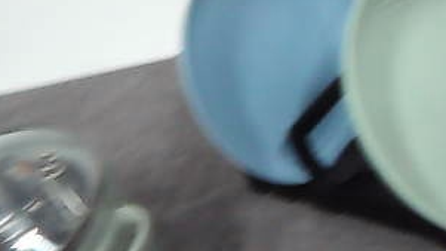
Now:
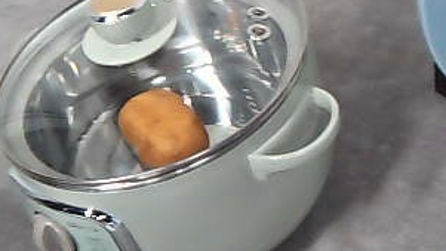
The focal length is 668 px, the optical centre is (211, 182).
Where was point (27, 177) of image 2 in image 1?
out of view
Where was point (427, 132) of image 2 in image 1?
[257, 228]
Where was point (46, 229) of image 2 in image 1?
out of view
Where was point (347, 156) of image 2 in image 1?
out of view
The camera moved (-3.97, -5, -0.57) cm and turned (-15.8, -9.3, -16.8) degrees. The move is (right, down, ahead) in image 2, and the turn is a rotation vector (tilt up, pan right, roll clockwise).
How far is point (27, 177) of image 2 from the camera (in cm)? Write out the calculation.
In image 1: out of view, so can't triangulate
Depth by eye ≈ 45.7 cm
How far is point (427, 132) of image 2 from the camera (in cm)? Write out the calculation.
In image 1: (257, 228)
Lens distortion: small
Without the rotation = (257, 228) rotated by (15.8, 9.3, 16.8) degrees = (381, 71)
Disparity in y = 71 − 132 = -61 px
Pixels from centre = 71 − 182 = -111 px
Depth = (focal length × move down − pixels from centre × move ahead) ÷ disparity = (668 × (-5) − (-111) × (-0.57)) ÷ (-61) = (-3340 − 63.27) ÷ (-61) = -3403.27 ÷ (-61) = 55.8 cm
